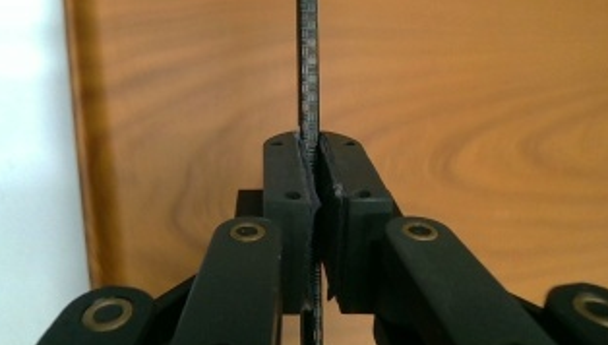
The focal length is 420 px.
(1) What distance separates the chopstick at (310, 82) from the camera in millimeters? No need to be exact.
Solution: 105
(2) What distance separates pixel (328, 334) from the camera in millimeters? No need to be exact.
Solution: 142
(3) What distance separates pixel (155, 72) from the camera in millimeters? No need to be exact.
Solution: 137
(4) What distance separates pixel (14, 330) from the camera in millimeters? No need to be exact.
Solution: 113
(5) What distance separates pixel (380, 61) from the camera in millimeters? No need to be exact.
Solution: 171
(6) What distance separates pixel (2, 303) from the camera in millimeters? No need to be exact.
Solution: 113
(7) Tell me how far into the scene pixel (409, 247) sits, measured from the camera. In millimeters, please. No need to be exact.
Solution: 70
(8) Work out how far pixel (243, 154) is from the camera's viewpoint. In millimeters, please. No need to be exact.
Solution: 143
